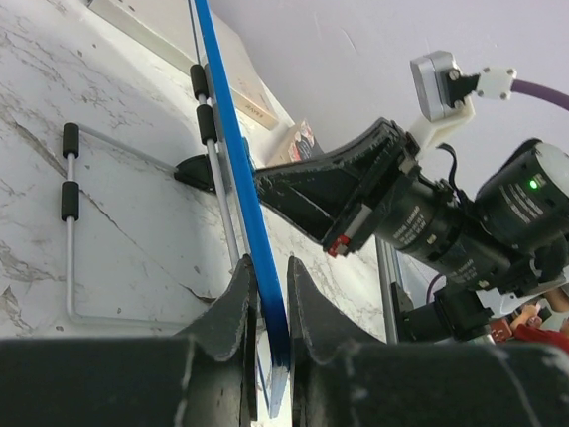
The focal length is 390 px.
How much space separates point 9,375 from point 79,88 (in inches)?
13.49

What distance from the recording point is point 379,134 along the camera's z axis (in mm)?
271

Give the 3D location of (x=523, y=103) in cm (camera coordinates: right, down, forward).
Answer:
(45.9, -21.0, 74.3)

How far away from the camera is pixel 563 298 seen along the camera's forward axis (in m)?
1.622

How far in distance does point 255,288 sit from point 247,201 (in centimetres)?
2.9

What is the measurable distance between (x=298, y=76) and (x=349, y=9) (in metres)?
0.148

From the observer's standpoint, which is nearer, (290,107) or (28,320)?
(28,320)

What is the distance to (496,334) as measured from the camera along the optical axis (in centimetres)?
95.6

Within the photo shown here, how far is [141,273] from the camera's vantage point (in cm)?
27.6

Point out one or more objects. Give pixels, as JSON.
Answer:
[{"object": "wire stand", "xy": [72, 225]}]

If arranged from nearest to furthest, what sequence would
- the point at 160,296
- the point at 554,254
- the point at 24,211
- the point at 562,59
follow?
1. the point at 24,211
2. the point at 160,296
3. the point at 554,254
4. the point at 562,59

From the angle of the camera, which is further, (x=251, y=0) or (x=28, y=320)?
(x=251, y=0)

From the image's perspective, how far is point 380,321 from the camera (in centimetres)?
61.2

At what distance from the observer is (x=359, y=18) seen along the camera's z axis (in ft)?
2.283

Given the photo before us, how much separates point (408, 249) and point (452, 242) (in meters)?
0.032

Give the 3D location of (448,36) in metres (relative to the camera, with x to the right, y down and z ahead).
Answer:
(0.293, -0.318, 0.695)

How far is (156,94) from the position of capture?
40.8 cm

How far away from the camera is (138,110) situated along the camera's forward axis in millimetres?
370
